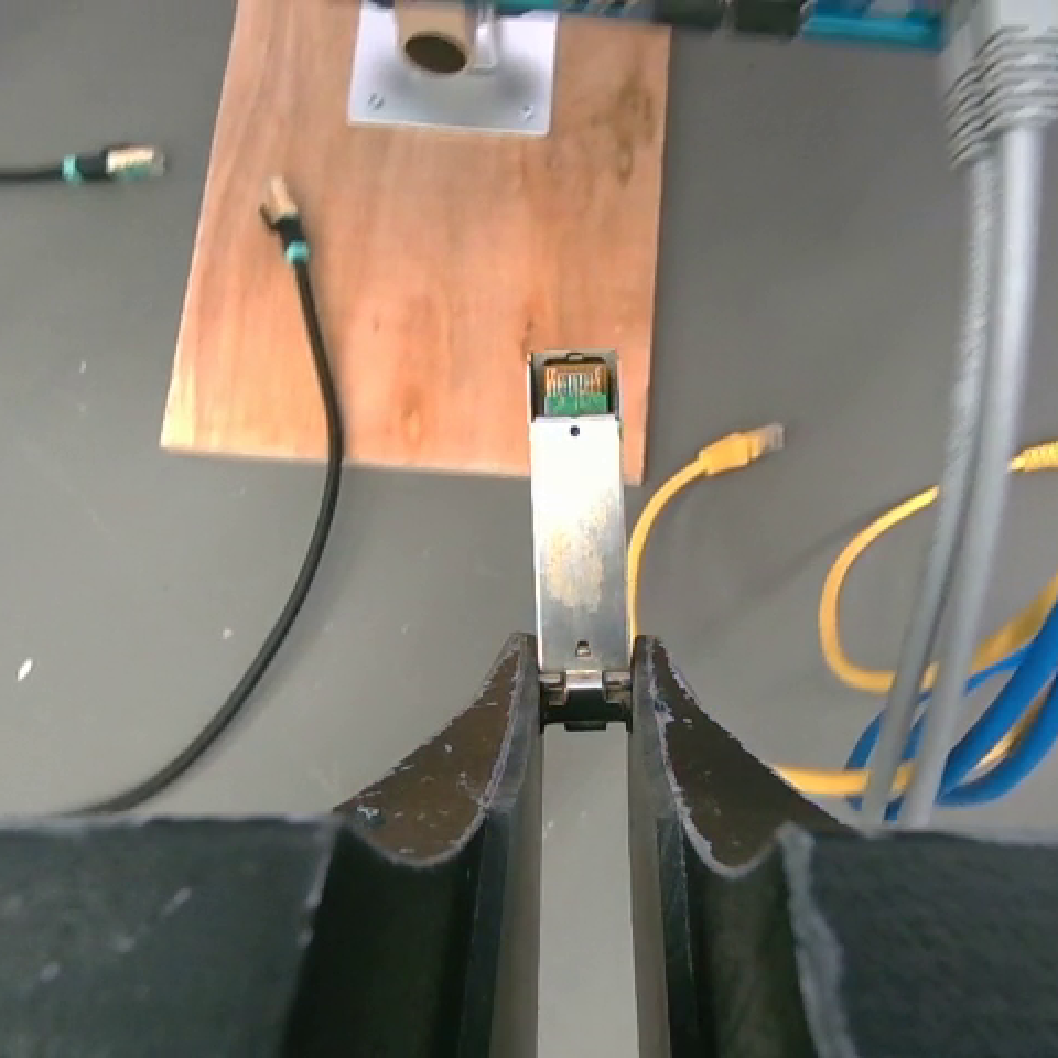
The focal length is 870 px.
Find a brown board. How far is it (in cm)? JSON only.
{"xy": [470, 252], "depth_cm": 41.5}
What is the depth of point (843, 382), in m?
0.422
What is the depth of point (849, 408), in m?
0.419
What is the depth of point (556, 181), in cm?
42.4
